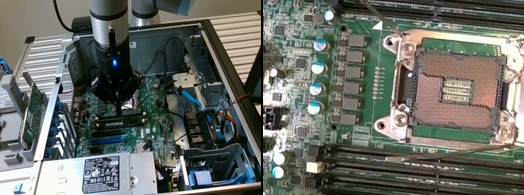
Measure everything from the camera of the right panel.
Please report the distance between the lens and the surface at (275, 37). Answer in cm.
Approximately 21.8 cm

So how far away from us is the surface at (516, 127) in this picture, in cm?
Approximately 20.0 cm

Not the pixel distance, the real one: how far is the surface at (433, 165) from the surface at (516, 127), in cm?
Approximately 5.9 cm

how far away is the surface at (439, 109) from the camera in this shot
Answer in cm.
Approximately 20.7 cm

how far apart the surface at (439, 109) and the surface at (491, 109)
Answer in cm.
Approximately 3.5 cm

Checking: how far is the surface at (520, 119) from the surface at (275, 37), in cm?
Approximately 17.2 cm

